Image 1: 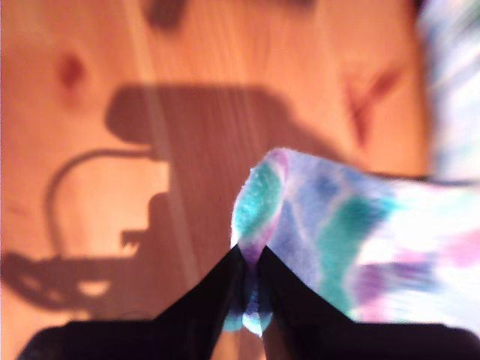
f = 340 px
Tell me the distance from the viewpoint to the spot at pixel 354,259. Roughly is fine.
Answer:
15 centimetres.
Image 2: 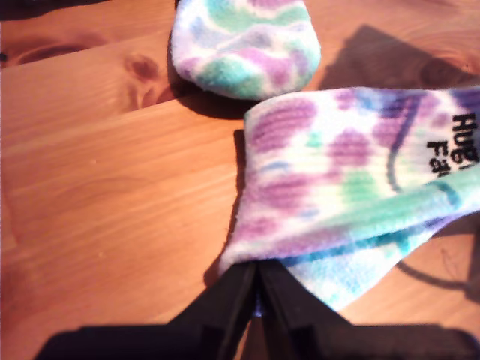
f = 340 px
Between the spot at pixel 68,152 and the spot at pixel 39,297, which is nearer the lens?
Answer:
The spot at pixel 39,297.
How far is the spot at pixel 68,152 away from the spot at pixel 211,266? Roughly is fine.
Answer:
8 centimetres.
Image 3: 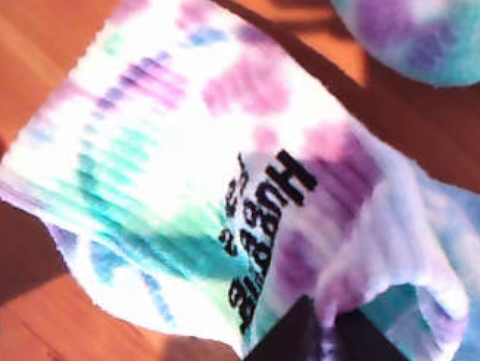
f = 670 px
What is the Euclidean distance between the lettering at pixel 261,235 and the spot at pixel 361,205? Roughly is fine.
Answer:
3 centimetres.
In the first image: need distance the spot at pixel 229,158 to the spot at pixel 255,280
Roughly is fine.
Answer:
8 centimetres.
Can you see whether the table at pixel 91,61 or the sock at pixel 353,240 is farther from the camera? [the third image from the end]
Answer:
The table.
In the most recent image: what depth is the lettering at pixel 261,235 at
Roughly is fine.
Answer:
16 centimetres.
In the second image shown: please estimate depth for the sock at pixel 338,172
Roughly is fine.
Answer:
14 centimetres.
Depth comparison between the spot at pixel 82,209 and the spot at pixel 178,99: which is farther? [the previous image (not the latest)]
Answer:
The spot at pixel 178,99.
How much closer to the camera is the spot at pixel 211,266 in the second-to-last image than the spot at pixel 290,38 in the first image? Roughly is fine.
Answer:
4 centimetres.
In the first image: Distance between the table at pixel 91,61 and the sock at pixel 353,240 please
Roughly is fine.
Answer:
15 centimetres.
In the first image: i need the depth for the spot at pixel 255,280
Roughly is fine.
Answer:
11 centimetres.
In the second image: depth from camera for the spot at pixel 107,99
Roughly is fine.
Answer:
17 centimetres.
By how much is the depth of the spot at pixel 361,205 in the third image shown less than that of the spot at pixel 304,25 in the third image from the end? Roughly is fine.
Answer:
4 centimetres.
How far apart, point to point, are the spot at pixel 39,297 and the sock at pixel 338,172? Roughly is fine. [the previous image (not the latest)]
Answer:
12 centimetres.
